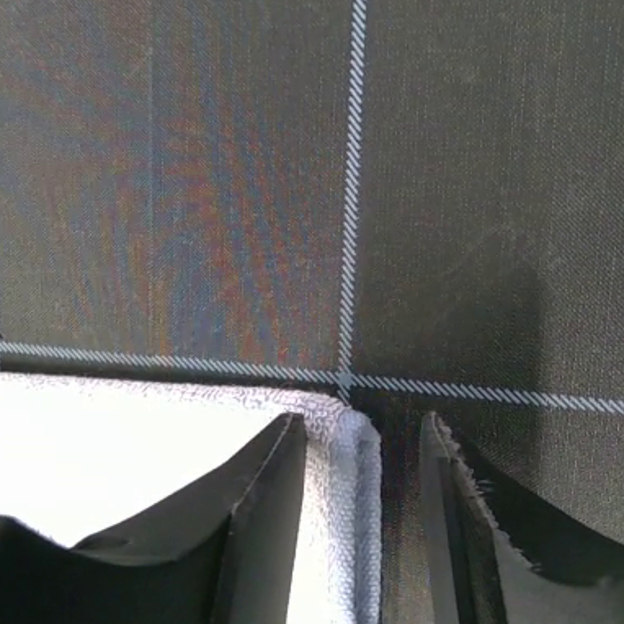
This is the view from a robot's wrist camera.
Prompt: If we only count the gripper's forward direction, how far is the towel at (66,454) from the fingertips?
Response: 1.0 cm

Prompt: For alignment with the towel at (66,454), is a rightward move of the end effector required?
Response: Nope

